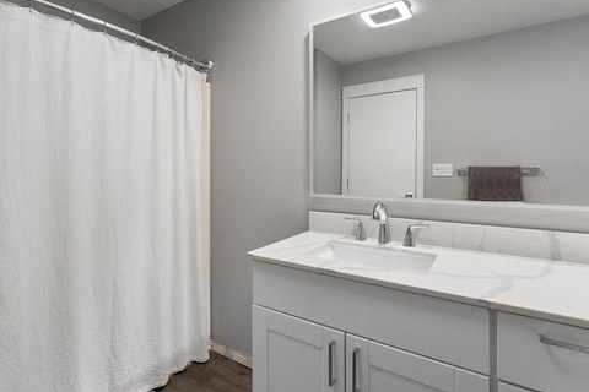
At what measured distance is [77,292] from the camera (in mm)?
1355

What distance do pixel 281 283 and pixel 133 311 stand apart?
91cm

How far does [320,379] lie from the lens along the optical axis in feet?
3.77

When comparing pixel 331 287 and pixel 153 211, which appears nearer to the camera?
pixel 331 287

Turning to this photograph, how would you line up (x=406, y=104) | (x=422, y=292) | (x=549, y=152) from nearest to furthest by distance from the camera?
(x=422, y=292), (x=549, y=152), (x=406, y=104)

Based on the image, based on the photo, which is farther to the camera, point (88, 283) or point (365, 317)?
point (88, 283)

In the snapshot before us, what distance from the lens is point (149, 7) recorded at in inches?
83.1

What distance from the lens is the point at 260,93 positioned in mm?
1815

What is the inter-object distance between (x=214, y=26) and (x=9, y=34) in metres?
1.16

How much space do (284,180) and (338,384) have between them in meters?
1.00

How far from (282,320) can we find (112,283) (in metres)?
0.90

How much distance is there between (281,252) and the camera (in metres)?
1.26

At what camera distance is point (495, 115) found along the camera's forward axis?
4.28 feet

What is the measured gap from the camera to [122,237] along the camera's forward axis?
1.51 metres

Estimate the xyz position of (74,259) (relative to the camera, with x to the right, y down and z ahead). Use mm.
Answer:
(-991, 281, 1326)

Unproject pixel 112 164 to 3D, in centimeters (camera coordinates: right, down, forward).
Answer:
(-90, -16, 145)

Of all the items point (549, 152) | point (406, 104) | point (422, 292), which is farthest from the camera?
point (406, 104)

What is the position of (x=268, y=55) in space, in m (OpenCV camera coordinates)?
(-0.16, -0.81, 1.77)

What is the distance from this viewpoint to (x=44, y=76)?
118cm

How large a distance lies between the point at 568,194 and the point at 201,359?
6.41 ft

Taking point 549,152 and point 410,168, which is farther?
point 410,168

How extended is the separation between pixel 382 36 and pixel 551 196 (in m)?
0.92

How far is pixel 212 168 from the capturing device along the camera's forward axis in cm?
205
